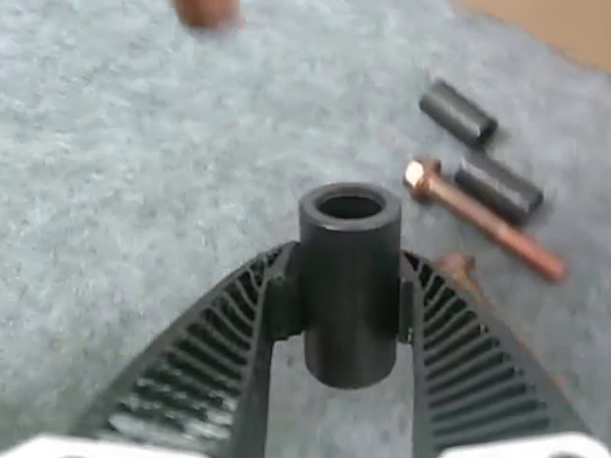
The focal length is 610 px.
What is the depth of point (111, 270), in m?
0.259
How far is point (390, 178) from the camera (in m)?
0.276
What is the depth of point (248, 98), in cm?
30.9
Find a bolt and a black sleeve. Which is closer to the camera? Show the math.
Bolt: at (482, 220), depth ≈ 25.2 cm
Black sleeve: at (350, 282), depth ≈ 11.2 cm
Compare the depths: 11.2 < 25.2
Closer to the camera: black sleeve
